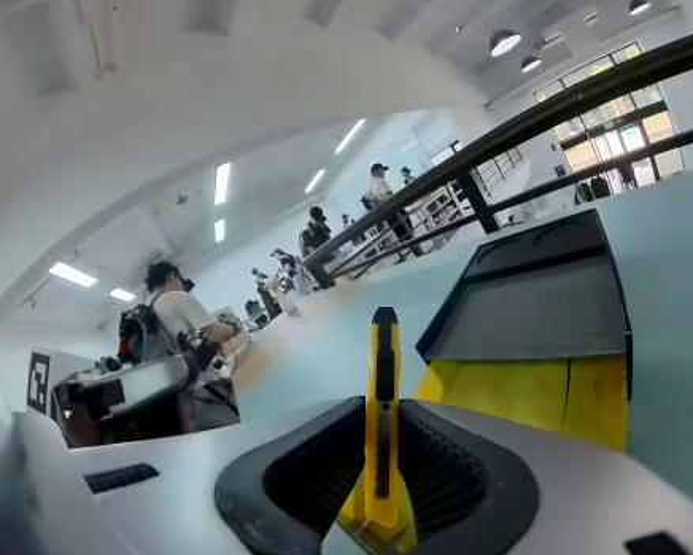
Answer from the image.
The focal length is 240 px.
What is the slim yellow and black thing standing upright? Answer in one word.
Knife
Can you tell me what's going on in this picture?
A gripper holds a tool above a pale work surface in a large white room, where several people stand at workstations in the background.
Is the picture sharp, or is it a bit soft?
It's a bit soft, and the people in the background look blurry.
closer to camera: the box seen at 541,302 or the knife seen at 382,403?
the knife
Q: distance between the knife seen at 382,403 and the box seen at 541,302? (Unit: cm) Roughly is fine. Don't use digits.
twenty-one centimetres
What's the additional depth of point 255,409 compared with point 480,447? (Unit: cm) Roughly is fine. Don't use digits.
fifty-two centimetres
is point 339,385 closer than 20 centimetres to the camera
no
